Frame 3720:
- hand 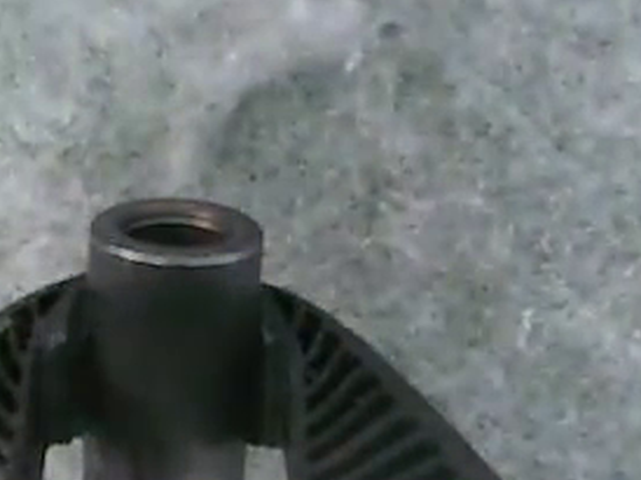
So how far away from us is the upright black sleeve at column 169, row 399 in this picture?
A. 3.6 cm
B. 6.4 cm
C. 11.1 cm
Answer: C
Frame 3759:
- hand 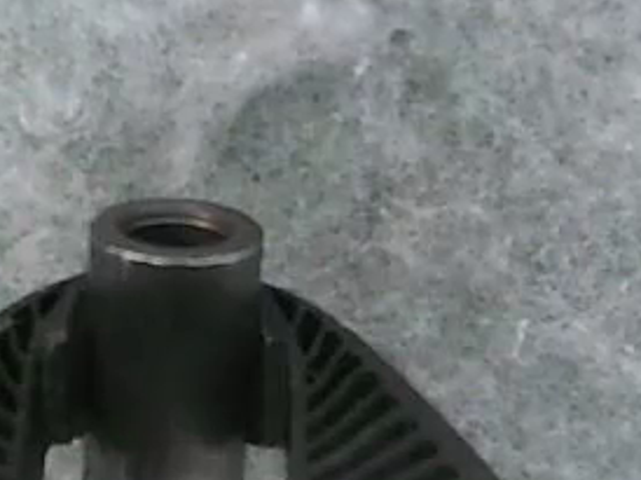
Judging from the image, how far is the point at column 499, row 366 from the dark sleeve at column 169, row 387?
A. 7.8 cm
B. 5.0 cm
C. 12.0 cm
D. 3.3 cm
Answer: B
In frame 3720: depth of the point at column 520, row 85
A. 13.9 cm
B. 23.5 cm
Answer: A
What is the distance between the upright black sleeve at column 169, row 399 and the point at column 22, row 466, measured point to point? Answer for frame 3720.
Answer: 1.8 cm
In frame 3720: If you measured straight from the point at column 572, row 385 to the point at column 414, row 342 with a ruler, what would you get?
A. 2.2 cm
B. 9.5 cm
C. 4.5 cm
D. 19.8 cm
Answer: A
